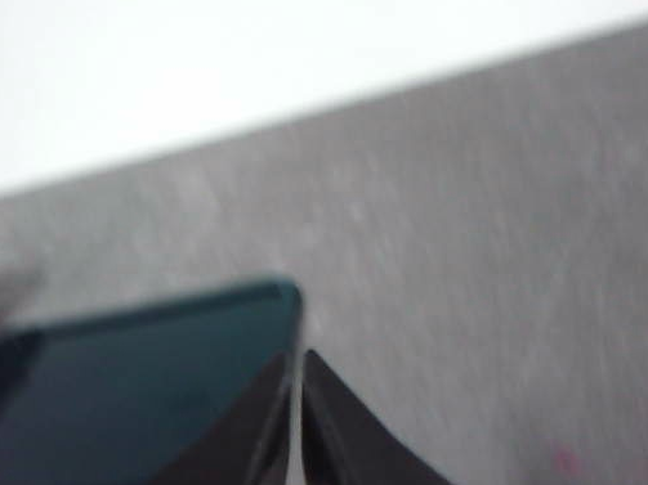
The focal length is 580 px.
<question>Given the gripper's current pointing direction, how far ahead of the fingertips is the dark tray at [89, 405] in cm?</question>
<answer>around 20.6 cm</answer>
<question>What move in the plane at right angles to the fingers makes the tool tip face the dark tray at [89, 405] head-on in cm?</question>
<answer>left: 13.1 cm, down: 16.9 cm</answer>
